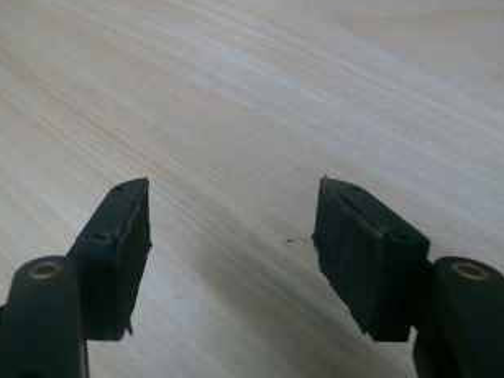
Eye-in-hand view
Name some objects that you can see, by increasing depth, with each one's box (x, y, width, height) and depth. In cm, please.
black plastic part: [67, 179, 84, 161]; 7.7 cm
black plastic part: [314, 177, 114, 165]; 8.6 cm

